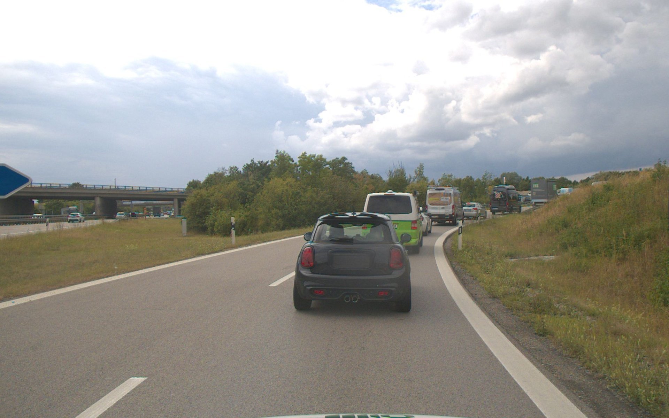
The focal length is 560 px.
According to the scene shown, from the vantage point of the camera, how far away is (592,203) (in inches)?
954

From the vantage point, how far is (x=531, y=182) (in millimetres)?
73468

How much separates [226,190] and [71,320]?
49.5 m

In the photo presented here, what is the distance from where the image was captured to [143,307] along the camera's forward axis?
859cm

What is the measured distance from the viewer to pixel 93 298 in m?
9.27

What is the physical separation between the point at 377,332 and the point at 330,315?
1.13 m

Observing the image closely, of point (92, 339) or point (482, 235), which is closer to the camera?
point (92, 339)

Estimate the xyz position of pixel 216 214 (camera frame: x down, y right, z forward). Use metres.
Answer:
(0.70, -9.74, 44.25)

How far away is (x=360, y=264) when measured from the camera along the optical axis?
782cm

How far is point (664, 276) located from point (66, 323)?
1061cm

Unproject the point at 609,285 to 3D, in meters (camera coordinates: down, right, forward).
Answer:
(1.63, 5.80, 12.08)

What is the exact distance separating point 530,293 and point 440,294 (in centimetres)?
181

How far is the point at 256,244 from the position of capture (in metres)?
22.2

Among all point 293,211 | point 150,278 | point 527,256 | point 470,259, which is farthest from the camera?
point 293,211

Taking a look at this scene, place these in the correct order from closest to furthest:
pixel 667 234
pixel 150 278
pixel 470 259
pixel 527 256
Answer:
pixel 150 278
pixel 667 234
pixel 470 259
pixel 527 256

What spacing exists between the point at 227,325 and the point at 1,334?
8.57 ft

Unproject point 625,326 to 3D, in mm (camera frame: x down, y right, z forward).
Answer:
(1498, 3703, 7305)

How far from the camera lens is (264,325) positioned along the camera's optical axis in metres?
7.31

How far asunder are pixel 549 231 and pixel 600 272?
9.40m

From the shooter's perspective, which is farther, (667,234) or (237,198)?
(237,198)

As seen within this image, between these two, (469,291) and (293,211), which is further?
(293,211)

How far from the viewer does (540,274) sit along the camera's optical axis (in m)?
12.6

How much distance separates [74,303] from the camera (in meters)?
8.71
